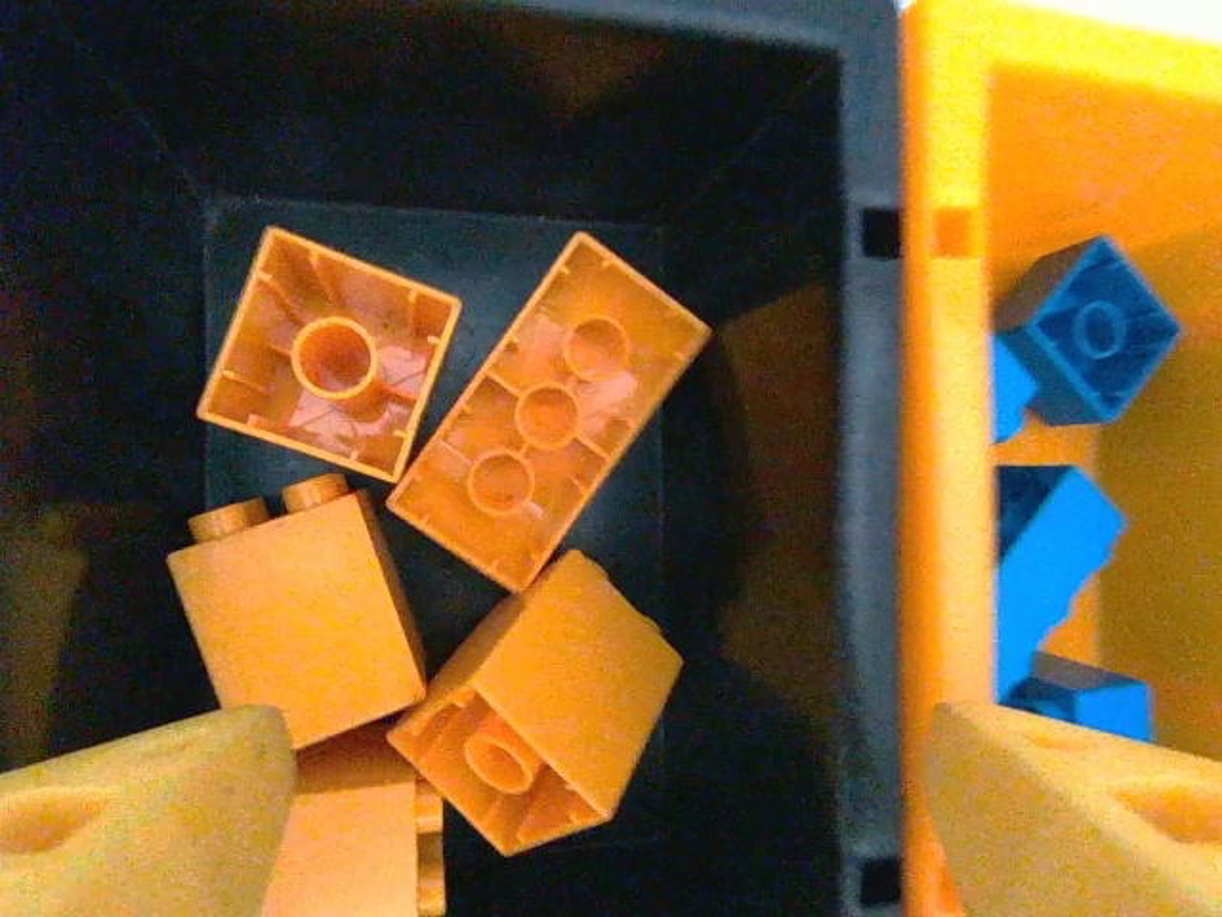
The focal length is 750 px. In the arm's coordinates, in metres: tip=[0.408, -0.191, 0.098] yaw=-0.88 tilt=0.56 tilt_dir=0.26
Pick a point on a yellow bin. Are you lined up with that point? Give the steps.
Yellow bin: pixel (1058, 128)
Going straight down, the gripper lands at: (551, 677)
Gap right in the image ≈ 0.082 m
Gap up in the image ≈ 0.091 m
Image right, in the arm's axes = (cos(yaw), sin(yaw)) = (cos(-0.88), sin(-0.88)) = (0.637, -0.771)
Image up, in the arm's axes = (-sin(yaw), cos(yaw)) = (0.771, 0.637)
Move = gap right · image right + gap up · image up = 0.082 · (0.637, -0.771) + 0.091 · (0.771, 0.637) = (0.122, -0.005) m
Target = tip + move = (0.408, -0.191) + (0.122, -0.005) = (0.530, -0.196) m
Distance to move = √(0.122² + (-0.005)²) = 0.122 m
Lined up (within 0.02 m)? 0.122 ≥ 0.02, so no
